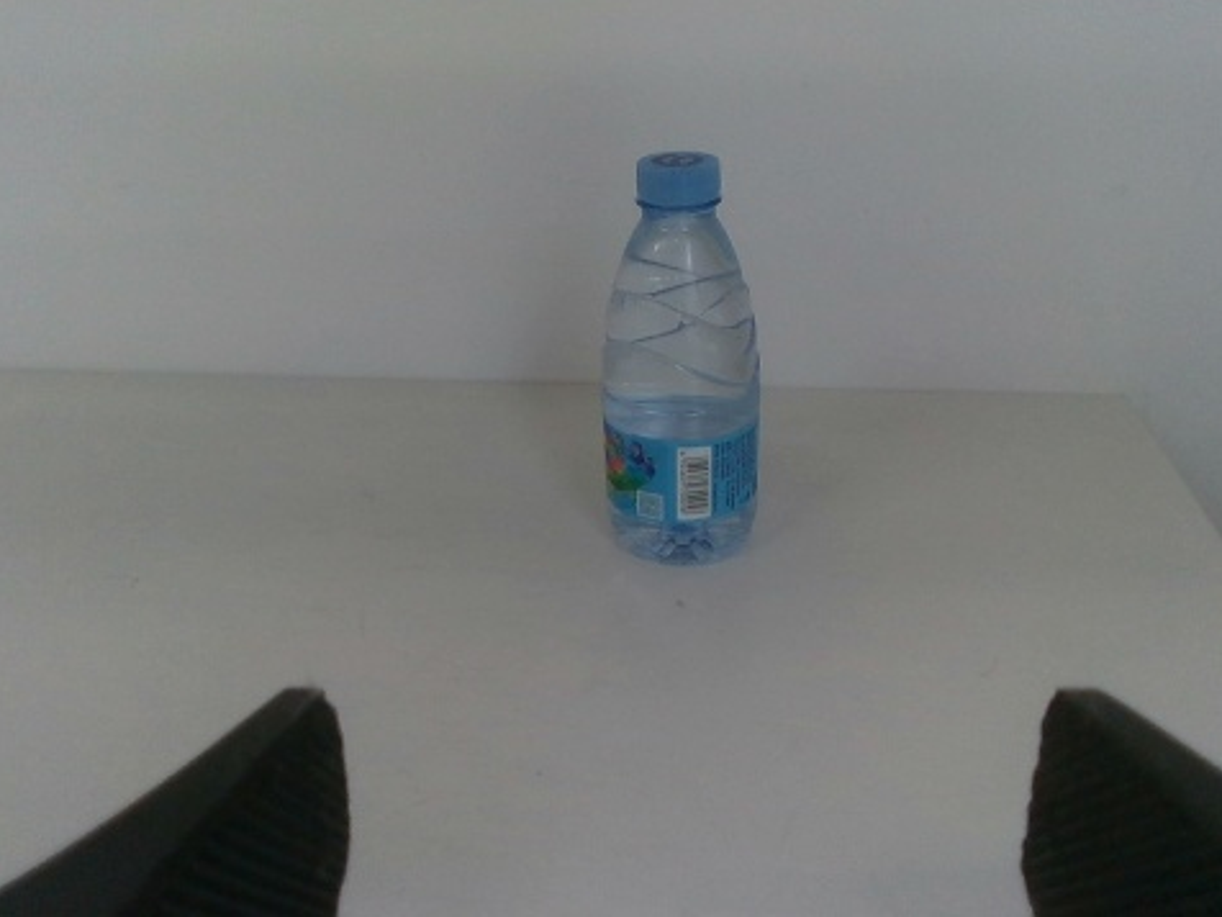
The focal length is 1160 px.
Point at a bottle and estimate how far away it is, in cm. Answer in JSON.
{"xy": [679, 340], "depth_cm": 45.2}
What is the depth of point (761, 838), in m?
0.360
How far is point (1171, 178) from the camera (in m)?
0.589
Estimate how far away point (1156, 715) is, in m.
0.408
